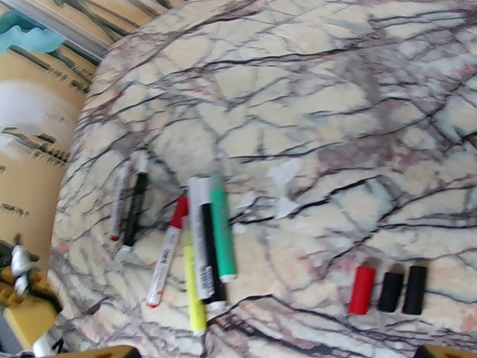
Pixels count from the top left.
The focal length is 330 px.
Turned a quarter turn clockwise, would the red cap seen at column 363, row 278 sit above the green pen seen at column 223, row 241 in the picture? no
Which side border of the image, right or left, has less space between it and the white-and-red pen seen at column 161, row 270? left
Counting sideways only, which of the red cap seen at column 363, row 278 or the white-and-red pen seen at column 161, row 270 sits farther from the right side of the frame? the white-and-red pen
